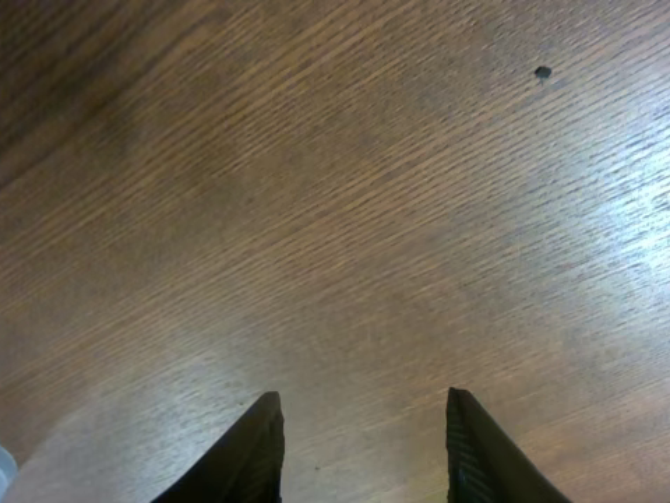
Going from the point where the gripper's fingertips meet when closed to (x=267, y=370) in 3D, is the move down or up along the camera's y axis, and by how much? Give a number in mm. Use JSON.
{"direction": "down", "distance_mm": 20}

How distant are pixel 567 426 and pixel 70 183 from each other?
0.241 meters

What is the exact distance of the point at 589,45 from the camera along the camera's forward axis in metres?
0.139

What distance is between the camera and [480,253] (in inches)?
6.87

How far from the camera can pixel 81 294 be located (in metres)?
0.199

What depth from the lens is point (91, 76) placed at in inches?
6.18

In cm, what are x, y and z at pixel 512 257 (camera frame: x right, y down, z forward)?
(7.0, 0.2, 17.4)

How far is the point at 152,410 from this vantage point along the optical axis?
0.228 meters

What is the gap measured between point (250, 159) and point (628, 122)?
0.132 m

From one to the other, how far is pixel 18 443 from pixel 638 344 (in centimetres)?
31.1

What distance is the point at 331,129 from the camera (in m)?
0.158

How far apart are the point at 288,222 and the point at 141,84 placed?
6.9 centimetres

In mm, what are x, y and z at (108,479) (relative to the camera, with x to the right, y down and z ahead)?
(-126, 127, 255)

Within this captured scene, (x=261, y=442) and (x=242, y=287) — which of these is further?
(x=242, y=287)

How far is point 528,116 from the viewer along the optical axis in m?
0.150

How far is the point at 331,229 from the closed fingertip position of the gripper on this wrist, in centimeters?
9.1

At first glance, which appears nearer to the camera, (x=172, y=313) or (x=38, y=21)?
(x=38, y=21)

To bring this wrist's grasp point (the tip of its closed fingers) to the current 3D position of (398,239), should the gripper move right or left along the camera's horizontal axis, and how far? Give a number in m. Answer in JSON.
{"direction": "right", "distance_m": 0.021}

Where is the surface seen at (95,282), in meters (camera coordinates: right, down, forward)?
(-0.101, 0.013, 0.196)

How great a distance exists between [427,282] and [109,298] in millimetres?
136

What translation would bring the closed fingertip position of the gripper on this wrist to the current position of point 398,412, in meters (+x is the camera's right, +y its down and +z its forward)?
(0.026, 0.042, 0.120)

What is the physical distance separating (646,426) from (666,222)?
107 millimetres

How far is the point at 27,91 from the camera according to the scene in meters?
0.162

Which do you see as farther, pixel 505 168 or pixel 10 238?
pixel 10 238

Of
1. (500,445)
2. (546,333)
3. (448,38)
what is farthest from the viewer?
(546,333)

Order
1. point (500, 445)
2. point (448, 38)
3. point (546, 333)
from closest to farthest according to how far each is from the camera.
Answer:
1. point (500, 445)
2. point (448, 38)
3. point (546, 333)

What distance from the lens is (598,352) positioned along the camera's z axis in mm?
191
